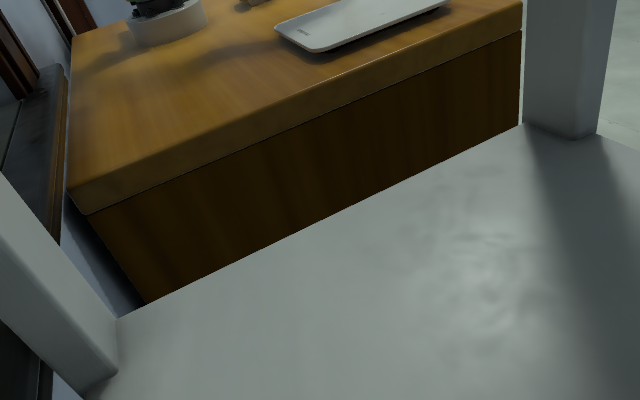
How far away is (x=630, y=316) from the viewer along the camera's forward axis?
0.19 m

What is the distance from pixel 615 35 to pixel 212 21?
6.709 ft

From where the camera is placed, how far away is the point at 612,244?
0.22 m

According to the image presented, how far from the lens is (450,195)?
0.912 feet

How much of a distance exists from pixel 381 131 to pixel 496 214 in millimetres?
360

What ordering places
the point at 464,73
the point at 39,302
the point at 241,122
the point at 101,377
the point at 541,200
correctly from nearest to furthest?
the point at 39,302
the point at 101,377
the point at 541,200
the point at 241,122
the point at 464,73

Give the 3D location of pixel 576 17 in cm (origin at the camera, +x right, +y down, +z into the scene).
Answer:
(14.1, -10.0, 25.2)

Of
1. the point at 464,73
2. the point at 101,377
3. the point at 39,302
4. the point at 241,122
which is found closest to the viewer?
the point at 39,302

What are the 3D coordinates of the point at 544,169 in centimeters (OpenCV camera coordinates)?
(13.6, -1.8, 27.7)

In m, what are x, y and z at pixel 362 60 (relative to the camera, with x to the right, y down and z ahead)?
(0.052, -0.170, 0.557)

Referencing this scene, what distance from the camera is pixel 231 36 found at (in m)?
0.77

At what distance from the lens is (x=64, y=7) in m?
1.95

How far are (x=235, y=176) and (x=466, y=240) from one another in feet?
1.15

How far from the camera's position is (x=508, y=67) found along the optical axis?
641mm

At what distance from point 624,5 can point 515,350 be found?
9.295ft

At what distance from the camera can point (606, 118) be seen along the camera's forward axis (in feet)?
5.36

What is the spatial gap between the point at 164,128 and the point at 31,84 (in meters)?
0.17

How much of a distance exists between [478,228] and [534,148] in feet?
0.28

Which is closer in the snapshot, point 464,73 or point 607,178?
point 607,178

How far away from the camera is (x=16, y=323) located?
19.3cm

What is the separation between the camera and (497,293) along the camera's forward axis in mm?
215

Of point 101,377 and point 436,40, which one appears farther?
point 436,40

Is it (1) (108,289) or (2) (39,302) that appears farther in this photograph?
(1) (108,289)
